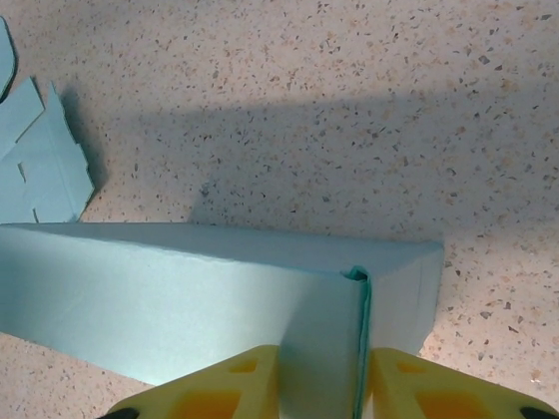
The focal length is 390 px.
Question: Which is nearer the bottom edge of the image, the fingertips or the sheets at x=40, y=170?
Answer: the fingertips

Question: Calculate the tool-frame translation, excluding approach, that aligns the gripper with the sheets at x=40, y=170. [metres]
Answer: left: 0.228 meters, then down: 0.027 meters

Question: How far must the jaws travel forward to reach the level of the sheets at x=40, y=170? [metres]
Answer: 0.228 meters

